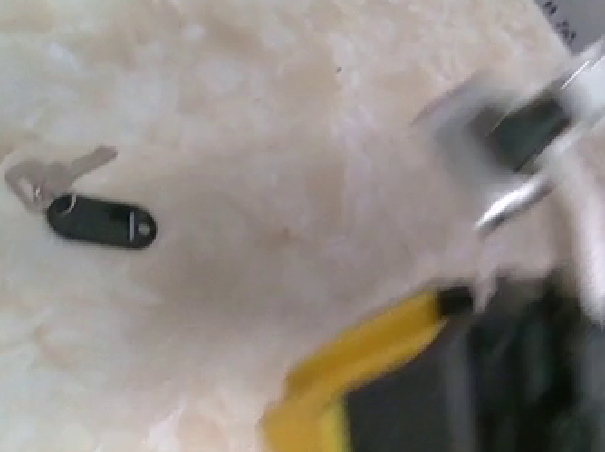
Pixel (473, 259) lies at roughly four hundred forty-six millimetres from the camera.
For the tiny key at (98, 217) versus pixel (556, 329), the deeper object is the tiny key at (98, 217).
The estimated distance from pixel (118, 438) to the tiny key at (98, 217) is one hundred millimetres.
